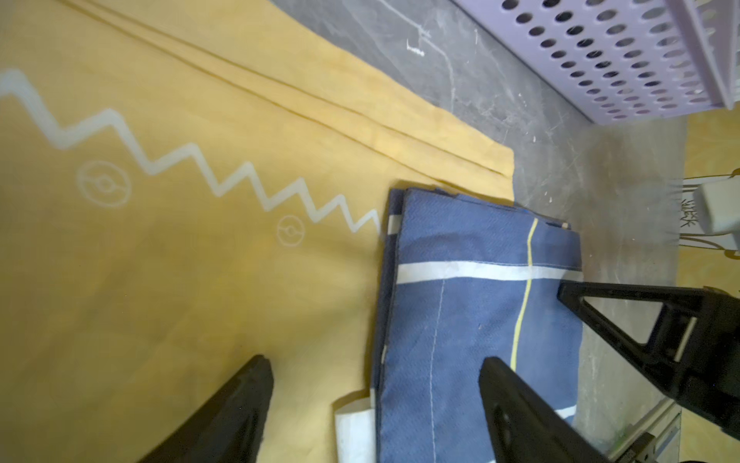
**Question:** Does the TCP fall short of the blue striped cloth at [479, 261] after 3 cm along its heading?
A: Yes B: No
**Answer:** A

**Question:** Horizontal and vertical move so the jaws point at the basket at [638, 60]?
A: right 17.8 cm, then up 10.2 cm B: left 17.8 cm, then up 10.2 cm C: left 17.8 cm, then down 10.2 cm D: right 17.8 cm, then down 10.2 cm
**Answer:** A

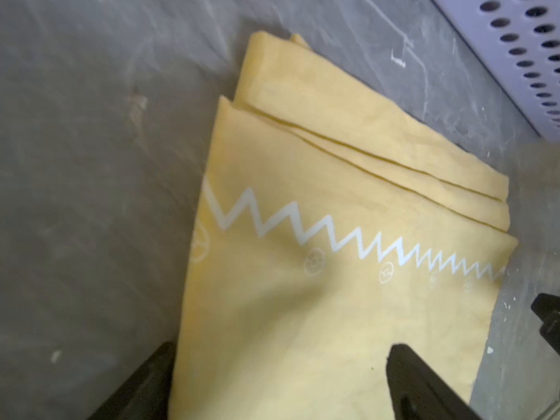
**Question:** Does the TCP fall short of the cloth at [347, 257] after 2.1 cm along its heading?
A: Yes B: No
**Answer:** A

**Question:** Horizontal and vertical move so the jaws point at the cloth?
A: right 3.0 cm, then up 1.5 cm B: left 3.0 cm, then up 1.5 cm
**Answer:** A

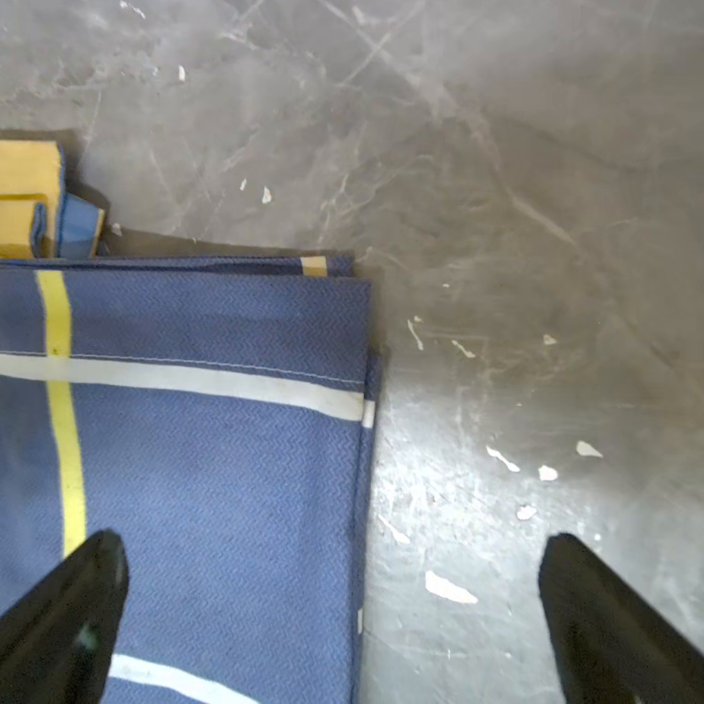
**Question:** Does the TCP fall short of the blue striped cloth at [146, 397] after 3 cm along its heading?
A: No B: Yes
**Answer:** B

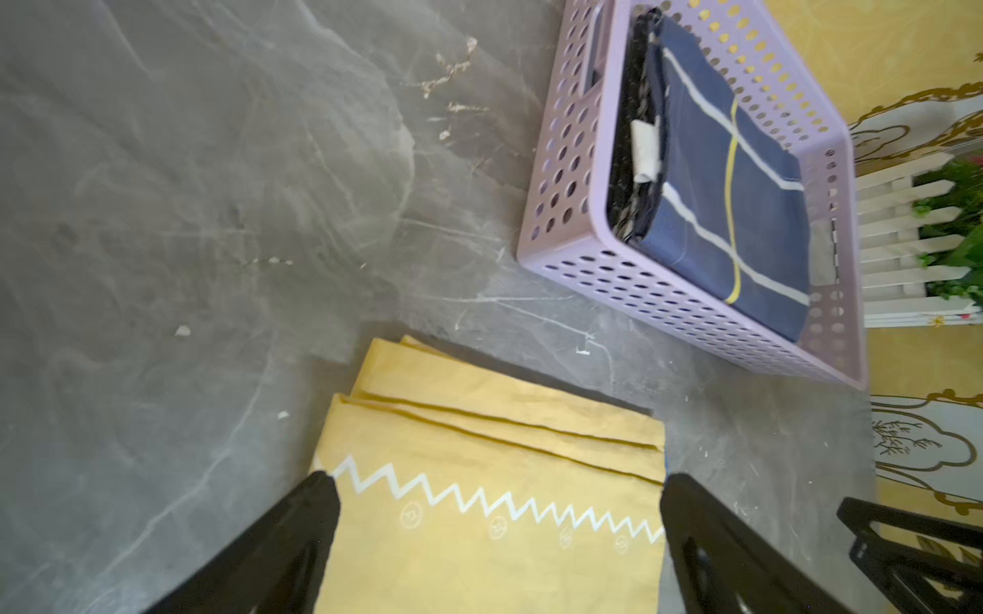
**Question:** Does the TCP fall short of the blue striped cloth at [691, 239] after 10 cm along its heading?
A: Yes B: No
**Answer:** A

